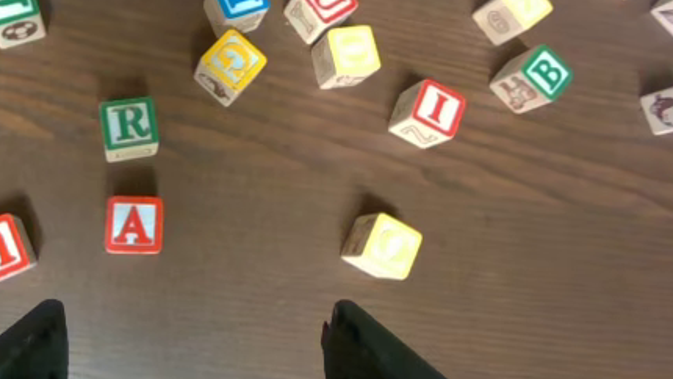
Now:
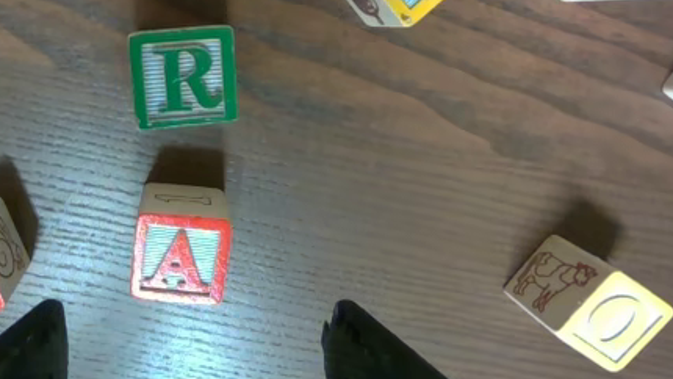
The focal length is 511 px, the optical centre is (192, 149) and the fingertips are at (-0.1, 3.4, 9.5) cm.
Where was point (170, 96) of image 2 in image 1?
[123, 132]
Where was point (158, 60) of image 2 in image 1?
[115, 114]
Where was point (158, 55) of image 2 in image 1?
[115, 112]
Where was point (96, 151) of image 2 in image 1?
[79, 183]
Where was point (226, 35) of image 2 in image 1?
[148, 101]
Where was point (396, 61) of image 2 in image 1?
[245, 125]
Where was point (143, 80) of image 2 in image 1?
[108, 125]
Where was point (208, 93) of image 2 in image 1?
[142, 130]
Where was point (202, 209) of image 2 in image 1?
[144, 197]
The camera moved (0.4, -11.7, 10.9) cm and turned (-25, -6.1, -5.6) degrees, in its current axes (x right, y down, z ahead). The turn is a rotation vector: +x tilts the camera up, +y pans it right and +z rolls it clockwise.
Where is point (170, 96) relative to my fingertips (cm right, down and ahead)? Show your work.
Match in image 1: (123, 132)
Lens distortion: small
With the camera's turn undone = (123, 132) rotated by (25, 6.1, 5.6) degrees = (188, -114)
Disparity in y = -114 - 96 = -210 px
Pixels from centre = -114 - 149 = -263 px
Depth = (focal length × move down - pixels from centre × move ahead) / disparity = (511 × (-11.7) - (-263) × 10.9) / (-210) = (-5978.7 - (-2866.7)) / (-210) = -3112 / (-210) = 14.8 cm
Right of the camera = (x - centre x) × depth / focal length = (170 - 192) × 14.8 / 511 = -0.6 cm
Down from the camera = (y - centre y) × depth / focal length = (96 - 149) × 14.8 / 511 = -1.5 cm
Offset = (right, down, depth) - fingertips = (-0.6, -1.5, 14.8) - (-0.1, 3.4, 9.5) = (-0.5, -4.9, 5.3) cm
Between the fingers? no
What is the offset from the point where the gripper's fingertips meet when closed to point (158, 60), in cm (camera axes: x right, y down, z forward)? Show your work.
Match in image 1: (115, 114)
Lens distortion: small
With the camera's turn undone = (115, 114) rotated by (25, 6.1, 5.6) degrees = (180, -137)
Disparity in y = -137 - 60 = -197 px
Pixels from centre = -137 - 149 = -286 px
Depth = (focal length × move down - pixels from centre × move ahead) / disparity = (511 × (-11.7) - (-286) × 10.9) / (-197) = (-5978.7 - (-3117.4)) / (-197) = -2861.3 / (-197) = 14.5 cm
Right of the camera = (x - centre x) × depth / focal length = (158 - 192) × 14.5 / 511 = -1.0 cm
Down from the camera = (y - centre y) × depth / focal length = (60 - 149) × 14.5 / 511 = -2.5 cm
Offset = (right, down, depth) - fingertips = (-1.0, -2.5, 14.5) - (-0.1, 3.4, 9.5) = (-0.9, -5.9, 5.0) cm
Between the fingers? no
